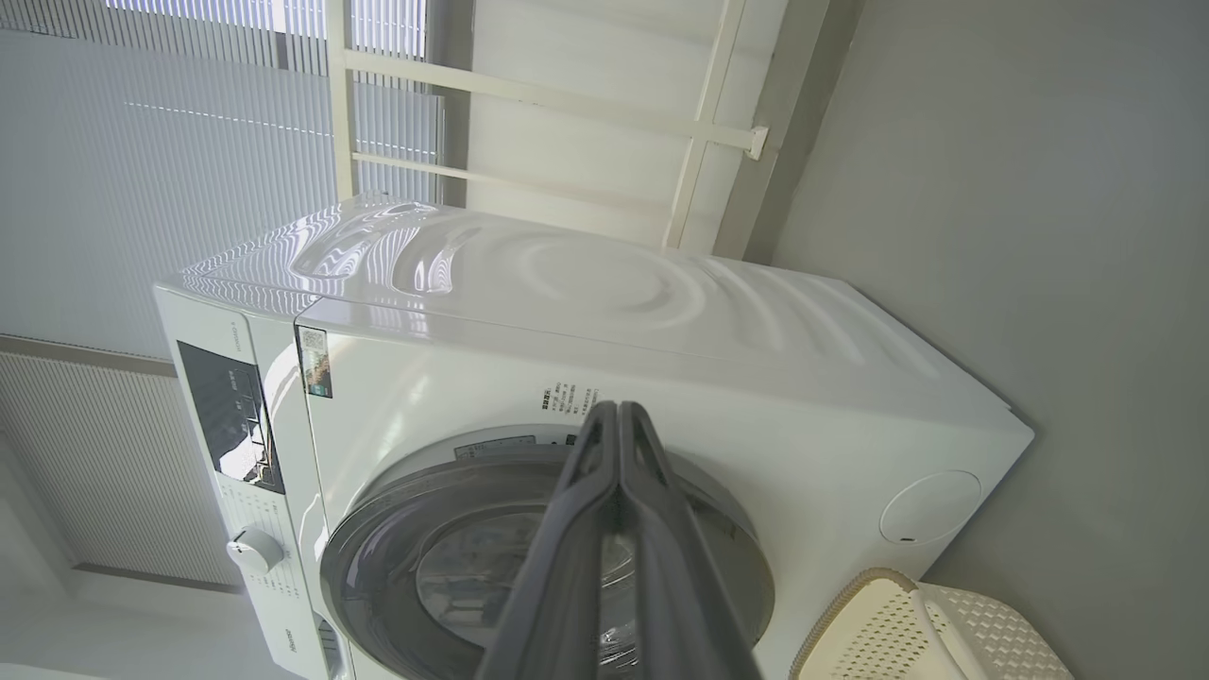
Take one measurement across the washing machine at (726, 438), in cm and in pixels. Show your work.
Actual size ≈ 76.5 cm
Edge pixels: (197, 438), (1030, 438)
Size in pixels = 1030 - 197 = 833 px
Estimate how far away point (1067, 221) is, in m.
0.431
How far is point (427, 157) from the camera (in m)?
1.032
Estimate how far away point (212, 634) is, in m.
1.681
